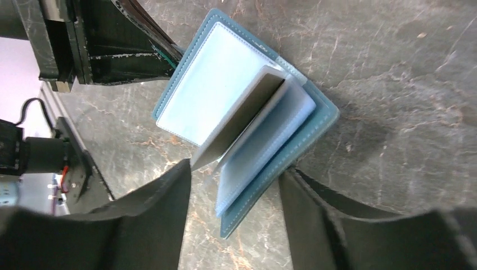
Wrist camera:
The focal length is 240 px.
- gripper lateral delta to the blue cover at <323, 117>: right 4.2 cm
